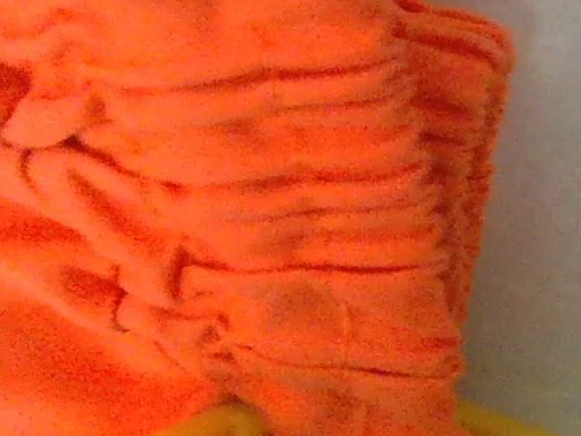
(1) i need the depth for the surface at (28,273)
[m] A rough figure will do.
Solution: 0.08 metres
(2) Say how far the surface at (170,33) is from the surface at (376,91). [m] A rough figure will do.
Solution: 0.02 metres
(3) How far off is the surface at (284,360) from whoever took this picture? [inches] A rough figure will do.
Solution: 3 inches
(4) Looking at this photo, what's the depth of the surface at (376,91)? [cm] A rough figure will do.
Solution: 6 centimetres
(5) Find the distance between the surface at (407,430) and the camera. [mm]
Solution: 66 millimetres
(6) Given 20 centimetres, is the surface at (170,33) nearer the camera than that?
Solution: yes
